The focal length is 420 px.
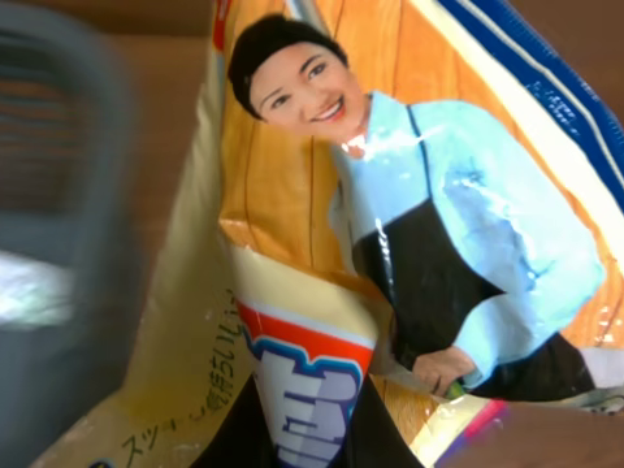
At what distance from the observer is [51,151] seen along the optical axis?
0.470 m

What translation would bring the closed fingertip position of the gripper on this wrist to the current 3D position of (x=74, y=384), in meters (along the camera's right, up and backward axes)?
(-0.219, -0.107, -0.291)

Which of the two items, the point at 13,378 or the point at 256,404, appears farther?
the point at 13,378

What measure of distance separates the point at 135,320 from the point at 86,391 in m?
0.079

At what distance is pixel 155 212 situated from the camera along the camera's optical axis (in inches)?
18.45

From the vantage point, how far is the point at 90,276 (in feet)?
1.381

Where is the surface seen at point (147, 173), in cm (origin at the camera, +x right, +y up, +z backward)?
(-19.1, 7.0, -48.1)

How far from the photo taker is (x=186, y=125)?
1.661 ft

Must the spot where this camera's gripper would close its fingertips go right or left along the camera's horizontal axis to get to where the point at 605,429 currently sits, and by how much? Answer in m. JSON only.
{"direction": "right", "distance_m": 0.333}

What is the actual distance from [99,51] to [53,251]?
26.5 centimetres

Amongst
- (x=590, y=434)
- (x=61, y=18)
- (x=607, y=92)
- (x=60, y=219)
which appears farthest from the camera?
(x=607, y=92)

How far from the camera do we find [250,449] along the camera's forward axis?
0.196ft

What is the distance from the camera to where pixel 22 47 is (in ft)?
1.629

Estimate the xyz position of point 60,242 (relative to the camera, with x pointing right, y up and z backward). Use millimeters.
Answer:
(-261, -9, -425)

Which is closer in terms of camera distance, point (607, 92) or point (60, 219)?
point (60, 219)

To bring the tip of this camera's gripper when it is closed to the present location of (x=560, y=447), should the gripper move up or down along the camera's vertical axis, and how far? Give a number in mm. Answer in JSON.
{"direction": "down", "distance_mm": 200}

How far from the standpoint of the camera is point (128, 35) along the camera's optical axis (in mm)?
530

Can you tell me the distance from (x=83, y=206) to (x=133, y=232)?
0.062m

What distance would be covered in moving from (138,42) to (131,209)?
22.8 cm

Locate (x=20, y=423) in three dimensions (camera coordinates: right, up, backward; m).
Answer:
(-0.263, -0.170, -0.366)

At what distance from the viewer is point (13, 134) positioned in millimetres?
468

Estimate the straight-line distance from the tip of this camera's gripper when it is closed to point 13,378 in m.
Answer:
0.401

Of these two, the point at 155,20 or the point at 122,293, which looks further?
the point at 155,20

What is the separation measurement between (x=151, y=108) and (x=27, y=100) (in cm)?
14.2

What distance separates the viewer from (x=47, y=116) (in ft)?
1.578

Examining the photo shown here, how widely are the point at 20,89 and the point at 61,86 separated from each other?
0.046 metres

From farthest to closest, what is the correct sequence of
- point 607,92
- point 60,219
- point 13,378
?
1. point 607,92
2. point 60,219
3. point 13,378
